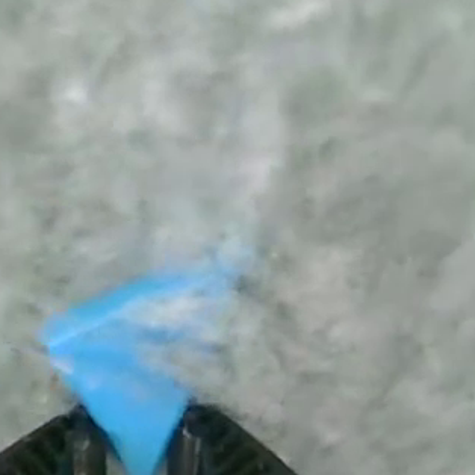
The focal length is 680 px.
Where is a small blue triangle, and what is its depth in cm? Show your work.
Location: (97, 344)
Opposite edges: (44, 330), (176, 379)
Apparent size = √((176 − 44)² + (379 − 330)²) = 141 px
Physical size ≈ 2.2 cm
Depth = focal length × physical size / apparent size = 680 × 2.2 / 141 = 10.6 cm
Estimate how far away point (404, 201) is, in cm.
9.8
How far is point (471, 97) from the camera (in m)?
0.092
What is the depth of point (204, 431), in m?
0.111
